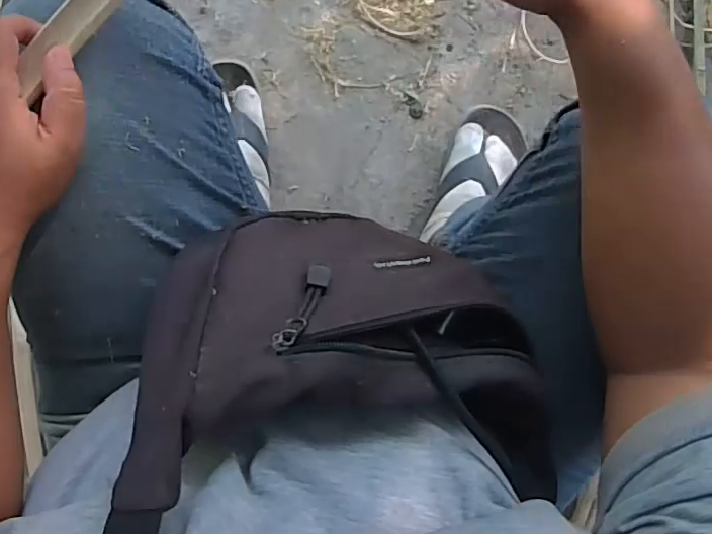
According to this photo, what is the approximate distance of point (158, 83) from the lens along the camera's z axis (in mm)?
351

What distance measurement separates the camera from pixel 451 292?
336 millimetres

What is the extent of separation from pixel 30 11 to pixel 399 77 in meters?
0.498

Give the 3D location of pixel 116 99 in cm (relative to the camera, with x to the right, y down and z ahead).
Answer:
(-13.8, -9.5, 33.1)

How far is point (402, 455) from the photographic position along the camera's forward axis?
0.310 meters

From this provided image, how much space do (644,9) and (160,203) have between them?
30.6cm

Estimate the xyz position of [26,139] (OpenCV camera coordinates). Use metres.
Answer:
(-0.169, -0.062, 0.283)

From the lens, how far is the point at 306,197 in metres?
0.749

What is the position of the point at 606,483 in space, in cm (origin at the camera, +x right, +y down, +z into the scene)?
(13.9, 12.2, 30.8)

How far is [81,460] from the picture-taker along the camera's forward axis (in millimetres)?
322

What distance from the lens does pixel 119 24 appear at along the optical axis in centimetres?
32.9

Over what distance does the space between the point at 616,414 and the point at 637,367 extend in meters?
0.030

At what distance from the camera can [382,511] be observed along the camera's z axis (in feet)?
0.947

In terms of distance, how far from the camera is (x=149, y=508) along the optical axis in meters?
0.214

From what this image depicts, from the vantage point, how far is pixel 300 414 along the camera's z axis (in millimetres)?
303
